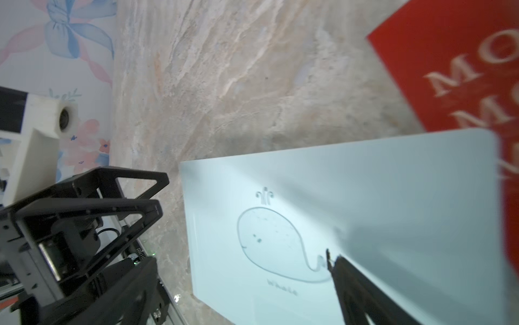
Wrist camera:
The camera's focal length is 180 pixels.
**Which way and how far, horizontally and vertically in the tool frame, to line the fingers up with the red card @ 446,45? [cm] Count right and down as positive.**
(10.0, -9.6)

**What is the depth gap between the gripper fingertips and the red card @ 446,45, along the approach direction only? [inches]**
1.8

